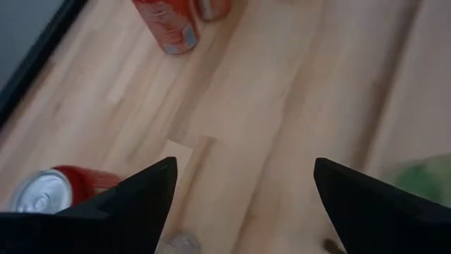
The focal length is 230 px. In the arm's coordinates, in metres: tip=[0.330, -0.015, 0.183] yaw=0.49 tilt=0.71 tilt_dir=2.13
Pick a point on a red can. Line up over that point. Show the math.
Red can: pixel (49, 188)
Where the gripper would land: (245, 197)
Offset right in the picture ~ -0.159 m
Offset up in the picture ~ 0.000 m
Picture right, in the arm's axes = (cos(yaw), sin(yaw)) = (cos(0.49), sin(0.49)) = (0.882, 0.471)
Picture up, in the arm's axes = (-sin(yaw), cos(yaw)) = (-0.471, 0.882)
Move = offset right * picture right + offset up * picture up = -0.159 * (0.882, 0.471) + 0.000 * (-0.471, 0.882) = (-0.140, -0.075) m
New position = tip + move = (0.330, -0.015) + (-0.140, -0.075) = (0.190, -0.090) m
Distance to move = sqrt((-0.140)**2 + (-0.075)**2) = 0.159 m
Lined up already (within 0.02 m)? 0.159 >= 0.02, so no
